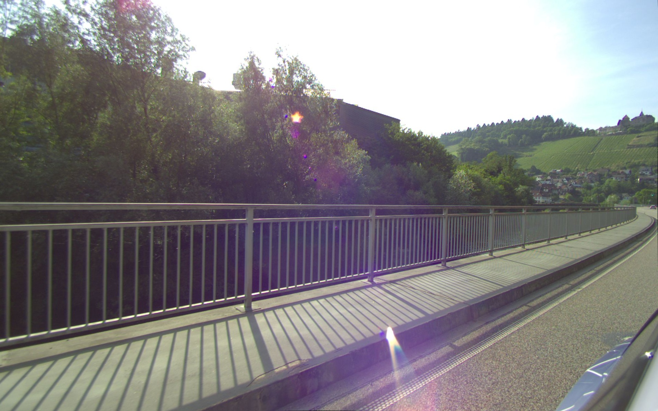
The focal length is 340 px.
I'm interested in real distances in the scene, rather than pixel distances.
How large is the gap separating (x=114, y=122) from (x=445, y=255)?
612 inches

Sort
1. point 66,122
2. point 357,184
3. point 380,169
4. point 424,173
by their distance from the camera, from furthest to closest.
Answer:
point 380,169
point 424,173
point 357,184
point 66,122

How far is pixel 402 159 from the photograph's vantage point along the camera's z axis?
162ft

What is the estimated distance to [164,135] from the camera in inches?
728

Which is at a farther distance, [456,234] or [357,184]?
[357,184]

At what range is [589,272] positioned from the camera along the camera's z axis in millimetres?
7505

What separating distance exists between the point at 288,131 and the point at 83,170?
1269 cm

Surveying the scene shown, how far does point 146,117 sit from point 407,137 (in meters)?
40.3

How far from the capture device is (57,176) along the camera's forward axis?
1499cm

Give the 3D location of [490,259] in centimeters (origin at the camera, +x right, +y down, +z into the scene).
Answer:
(369, 124, 754)

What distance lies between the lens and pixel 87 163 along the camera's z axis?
16.2 metres

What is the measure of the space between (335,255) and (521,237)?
789 inches

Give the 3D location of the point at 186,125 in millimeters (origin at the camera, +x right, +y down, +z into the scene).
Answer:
(-6562, -3472, 16165)

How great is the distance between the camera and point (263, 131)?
24579 mm

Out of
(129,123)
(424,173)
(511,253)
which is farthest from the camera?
(424,173)

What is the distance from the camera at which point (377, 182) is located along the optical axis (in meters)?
35.4

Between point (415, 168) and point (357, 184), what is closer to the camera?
point (357, 184)

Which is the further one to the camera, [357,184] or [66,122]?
[357,184]

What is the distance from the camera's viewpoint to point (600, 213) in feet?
55.7

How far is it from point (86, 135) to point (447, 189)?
1486 inches

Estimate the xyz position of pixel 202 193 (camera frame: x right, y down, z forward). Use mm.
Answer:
(-6993, -431, 19476)

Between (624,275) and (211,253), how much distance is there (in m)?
19.3

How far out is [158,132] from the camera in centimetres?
1604
